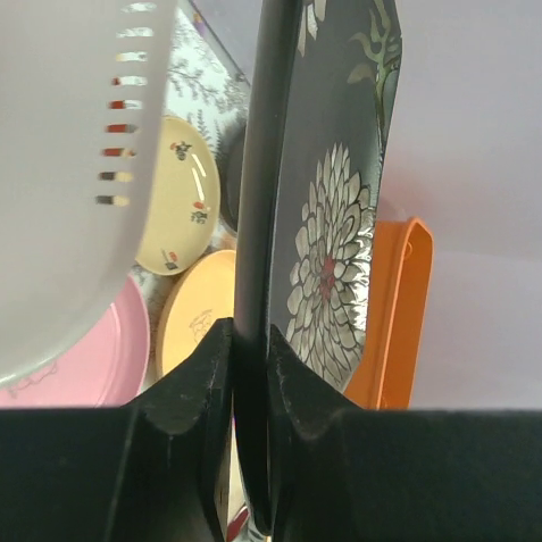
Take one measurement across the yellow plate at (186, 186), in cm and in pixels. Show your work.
Real size ≈ 15.1 cm
Opposite edges: (170, 274), (197, 131)
Size in pixels = √((197 - 170)² + (274 - 131)²) = 146 px
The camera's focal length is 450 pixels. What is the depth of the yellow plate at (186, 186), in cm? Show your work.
Distance from the camera = focal length × real size / size in pixels = 450 × 15.1 / 146 = 46.5 cm
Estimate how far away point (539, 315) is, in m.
0.85
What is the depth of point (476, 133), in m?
0.53
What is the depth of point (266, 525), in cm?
10.9
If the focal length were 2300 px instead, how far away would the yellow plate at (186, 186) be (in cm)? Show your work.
Distance from the camera = focal length × real size / size in pixels = 2300 × 15.1 / 146 = 237.9 cm
